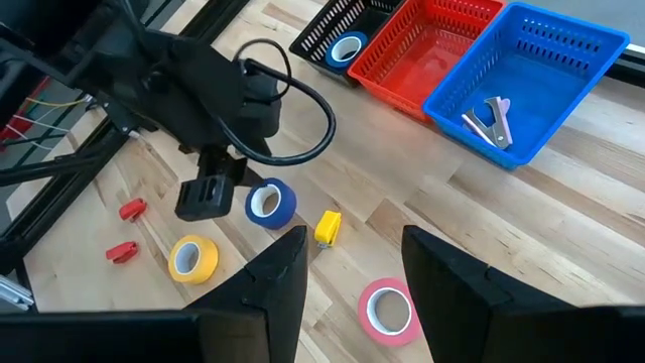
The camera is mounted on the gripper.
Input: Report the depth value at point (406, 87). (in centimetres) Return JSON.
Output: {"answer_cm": 42.0}
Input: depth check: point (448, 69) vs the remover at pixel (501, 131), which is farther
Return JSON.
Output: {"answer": "point (448, 69)"}
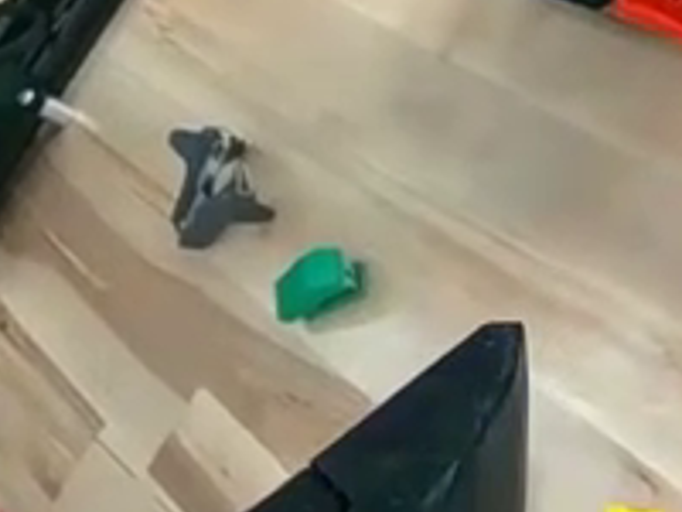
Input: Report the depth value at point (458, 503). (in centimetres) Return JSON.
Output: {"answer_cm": 7.6}
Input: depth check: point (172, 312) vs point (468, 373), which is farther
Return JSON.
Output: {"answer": "point (172, 312)"}
